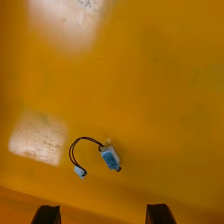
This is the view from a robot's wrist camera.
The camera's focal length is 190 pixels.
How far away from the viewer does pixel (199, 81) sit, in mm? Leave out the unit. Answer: 158
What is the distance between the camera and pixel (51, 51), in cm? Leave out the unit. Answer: 15.3
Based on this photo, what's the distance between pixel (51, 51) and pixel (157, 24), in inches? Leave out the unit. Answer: 3.3
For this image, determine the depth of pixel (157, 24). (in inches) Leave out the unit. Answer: 5.7
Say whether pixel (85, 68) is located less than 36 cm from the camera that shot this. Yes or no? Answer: yes
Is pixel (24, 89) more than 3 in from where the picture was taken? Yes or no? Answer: yes
